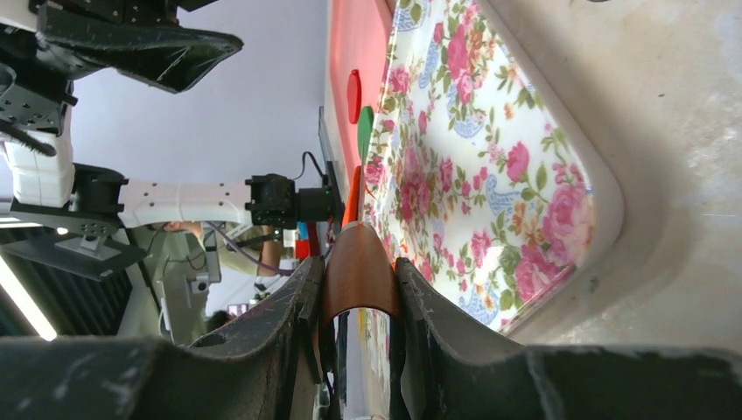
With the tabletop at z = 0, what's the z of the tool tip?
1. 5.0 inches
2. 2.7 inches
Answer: 2
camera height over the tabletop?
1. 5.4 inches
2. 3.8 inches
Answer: 2
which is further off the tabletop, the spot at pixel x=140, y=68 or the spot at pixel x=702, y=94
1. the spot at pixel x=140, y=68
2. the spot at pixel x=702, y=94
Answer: 1
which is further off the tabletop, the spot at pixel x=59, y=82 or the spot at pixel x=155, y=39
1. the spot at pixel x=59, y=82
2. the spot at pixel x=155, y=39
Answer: 1
